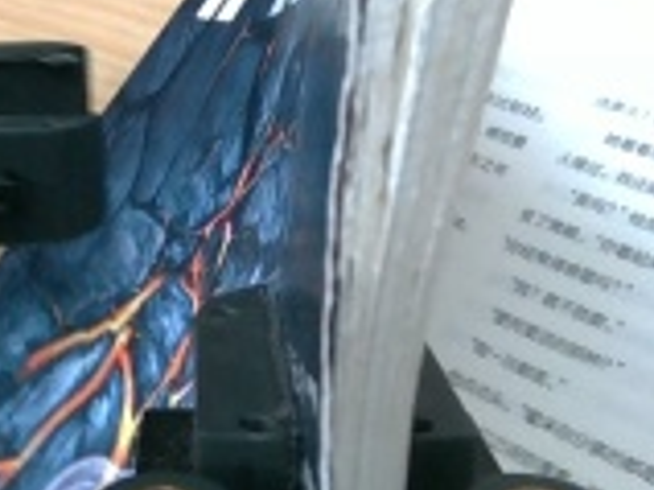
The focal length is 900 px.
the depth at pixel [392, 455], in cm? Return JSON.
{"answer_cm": 7}
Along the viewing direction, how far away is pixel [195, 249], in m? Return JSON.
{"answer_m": 0.19}
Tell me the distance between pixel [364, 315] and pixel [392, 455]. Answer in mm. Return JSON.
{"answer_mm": 12}
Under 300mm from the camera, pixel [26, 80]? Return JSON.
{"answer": true}
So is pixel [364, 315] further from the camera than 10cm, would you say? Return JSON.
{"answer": false}
